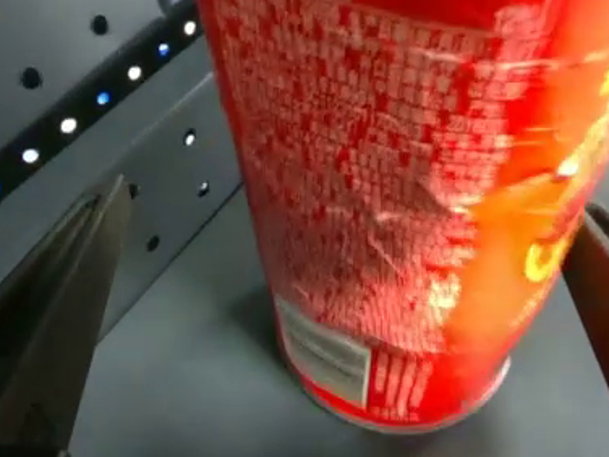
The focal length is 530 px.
camera range to pixel column 112, row 208: 11.6 cm
camera depth of pixel column 55, row 94: 13.4 cm
camera distance pixel column 211, row 407 minus pixel column 436, row 329: 5.5 cm
depth at pixel column 159, row 362: 15.7 cm
pixel column 509, row 388 distance to camera: 14.4 cm
camera-to-pixel column 148, row 64 distance: 15.5 cm
pixel column 211, row 407 to pixel column 112, row 208 straight line: 6.5 cm
distance from pixel column 436, row 329 to pixel column 509, row 388: 6.6 cm
